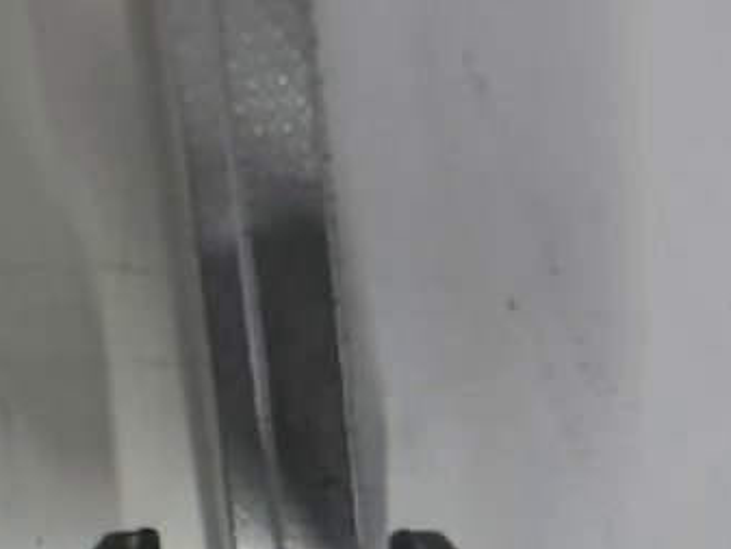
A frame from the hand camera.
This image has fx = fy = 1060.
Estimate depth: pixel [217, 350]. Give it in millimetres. Roughly 129 mm from the viewpoint.
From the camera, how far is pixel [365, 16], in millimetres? About 126 mm.
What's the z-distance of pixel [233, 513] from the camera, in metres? Estimated at 0.134 m.
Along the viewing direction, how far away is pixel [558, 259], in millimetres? Depth: 138 mm.
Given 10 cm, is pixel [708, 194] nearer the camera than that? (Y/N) N
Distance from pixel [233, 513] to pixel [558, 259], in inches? I get 2.1 in.
